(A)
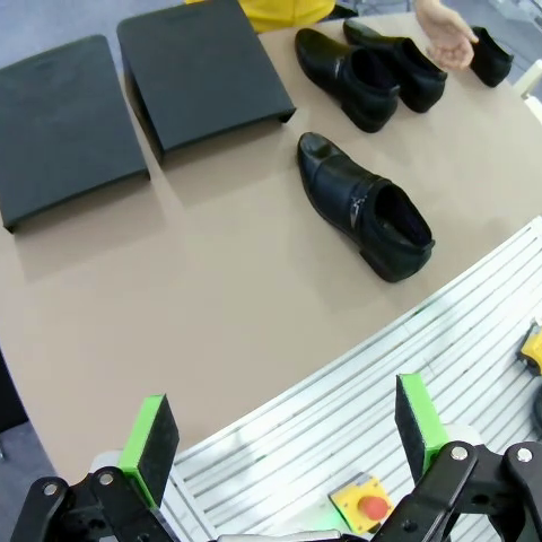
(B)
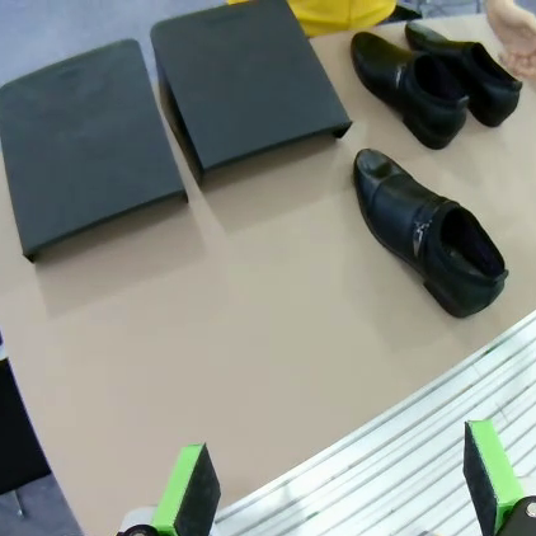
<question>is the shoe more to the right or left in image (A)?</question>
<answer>right</answer>
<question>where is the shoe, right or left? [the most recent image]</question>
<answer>right</answer>
